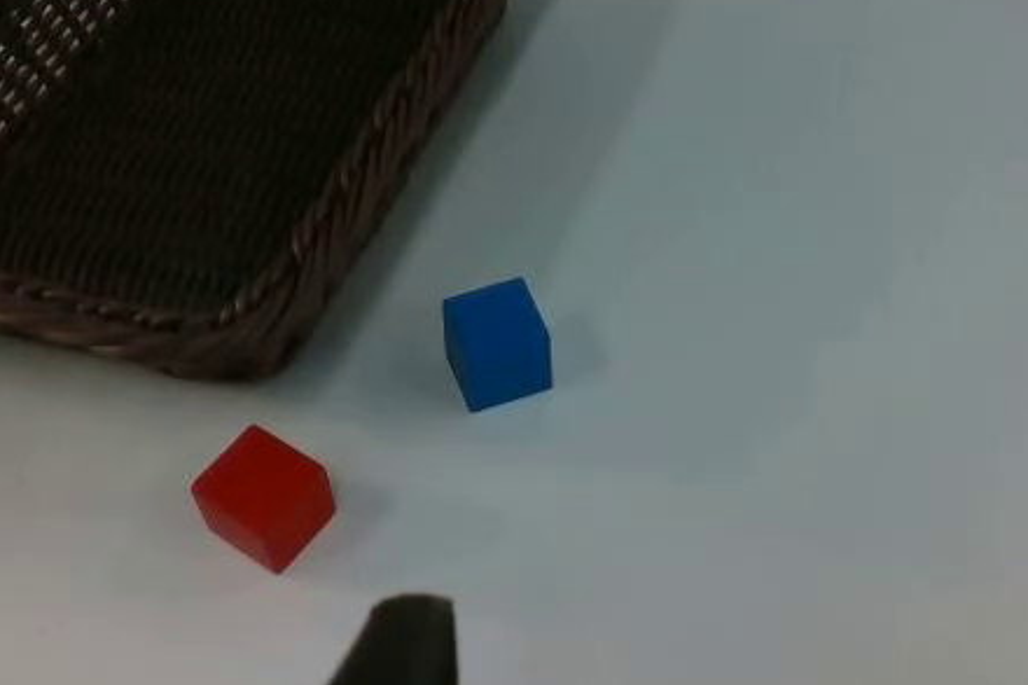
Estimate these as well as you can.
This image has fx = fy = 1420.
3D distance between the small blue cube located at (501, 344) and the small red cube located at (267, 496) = 9 cm
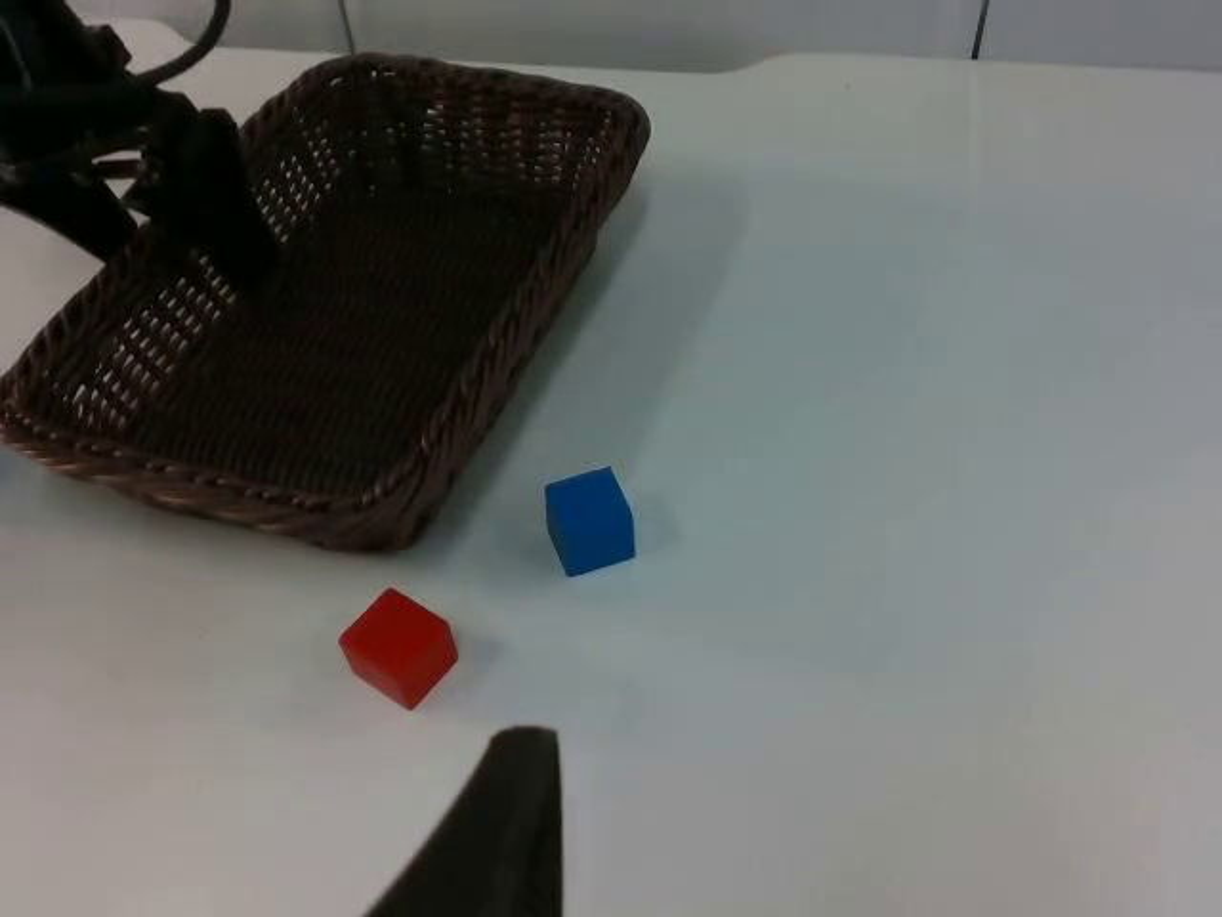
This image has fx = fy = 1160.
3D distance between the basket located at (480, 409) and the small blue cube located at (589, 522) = 7 cm
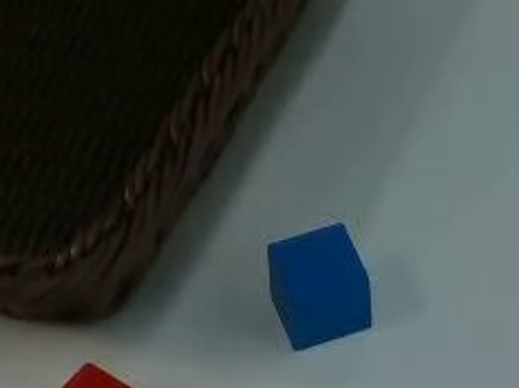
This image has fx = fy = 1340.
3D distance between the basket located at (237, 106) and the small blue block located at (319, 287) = 9 cm
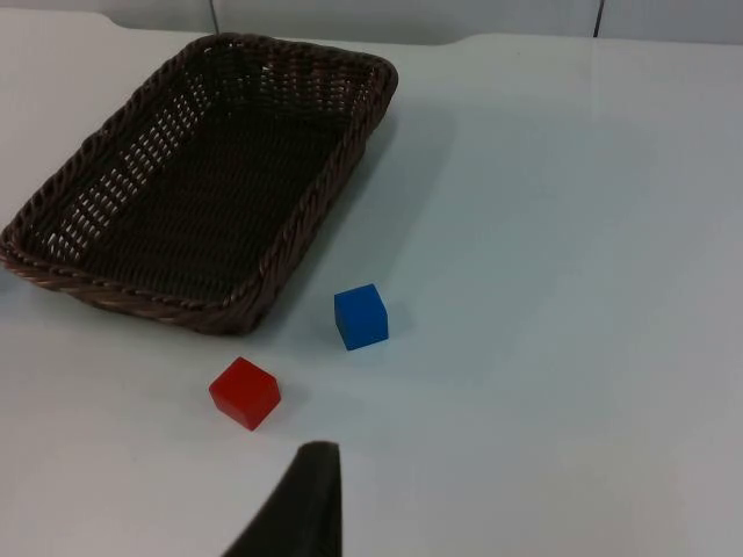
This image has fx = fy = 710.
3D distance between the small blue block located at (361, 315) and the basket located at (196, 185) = 21 cm
